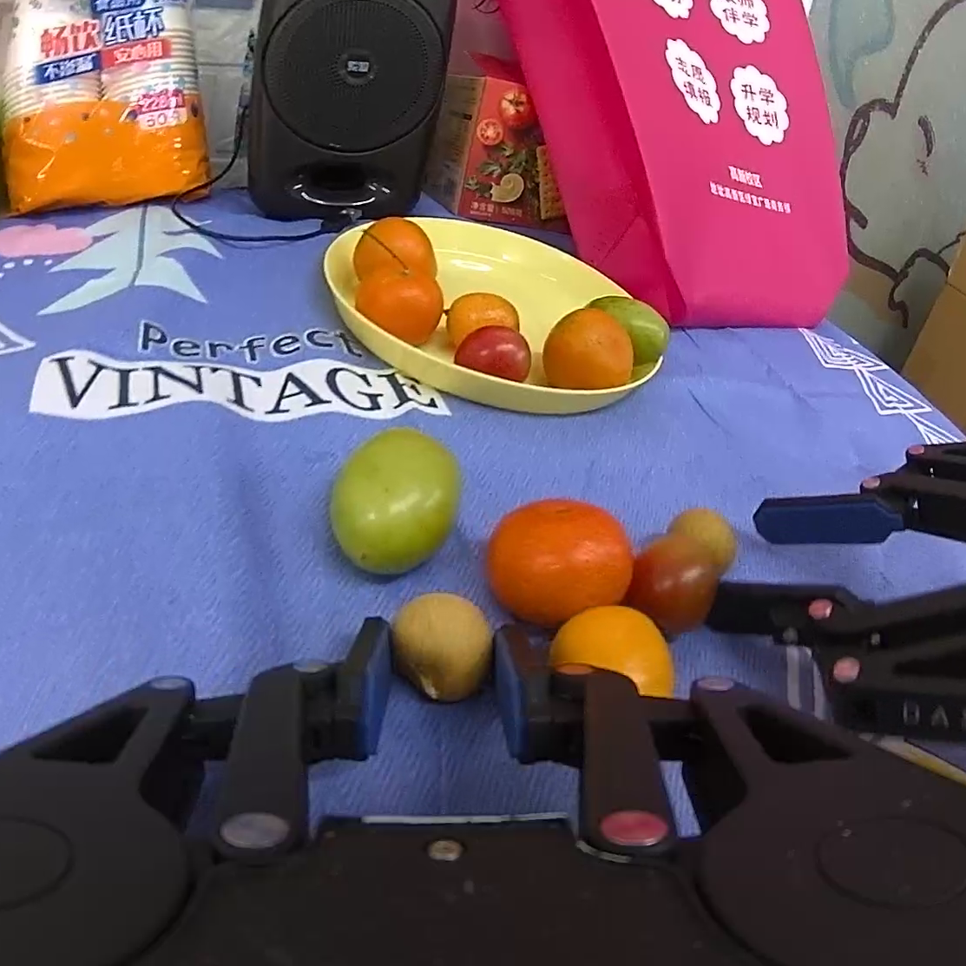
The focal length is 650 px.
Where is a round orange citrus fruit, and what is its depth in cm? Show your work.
Position in the image: (559, 560)
Edge pixels: (489, 584), (625, 534)
Apparent span = sqrt((625 - 489)**2 + (584 - 534)**2) = 145 px
Real span ~ 4.2 cm
Distance = focal length * real span / apparent span = 650 * 4.2 / 145 = 18.8 cm
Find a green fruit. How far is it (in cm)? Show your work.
Position in the image: (396, 493)
Edge pixels: (361, 568), (427, 436)
Apparent span = sqrt((427 - 361)**2 + (568 - 436)**2) = 148 px
Real span ~ 4.6 cm
Distance = focal length * real span / apparent span = 650 * 4.6 / 148 = 20.2 cm
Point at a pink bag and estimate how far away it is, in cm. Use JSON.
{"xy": [660, 30], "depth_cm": 35.2}
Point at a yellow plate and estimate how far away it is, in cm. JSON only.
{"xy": [496, 253], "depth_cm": 42.0}
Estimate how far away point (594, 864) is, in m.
0.055
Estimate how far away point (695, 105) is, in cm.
38.3
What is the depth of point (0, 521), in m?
0.172
